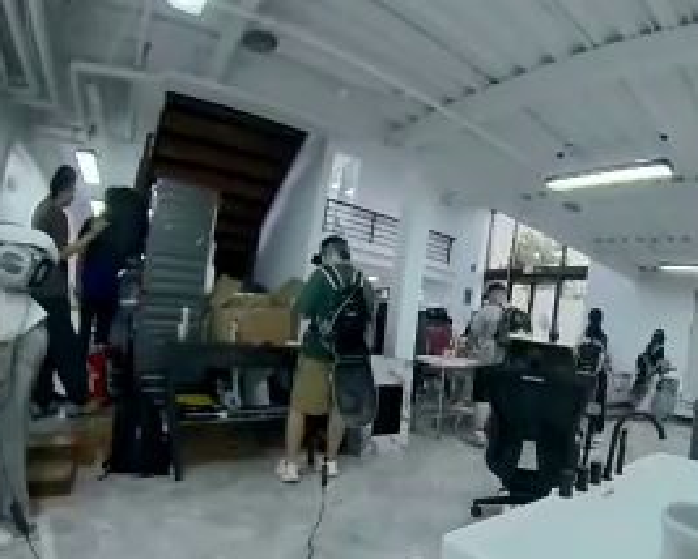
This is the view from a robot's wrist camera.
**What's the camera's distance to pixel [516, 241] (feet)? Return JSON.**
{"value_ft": 16}

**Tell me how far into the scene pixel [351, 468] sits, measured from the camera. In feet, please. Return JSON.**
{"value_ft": 9}

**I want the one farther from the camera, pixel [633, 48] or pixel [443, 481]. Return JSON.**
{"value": "pixel [443, 481]"}

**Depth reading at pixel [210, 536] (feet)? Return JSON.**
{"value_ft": 6}

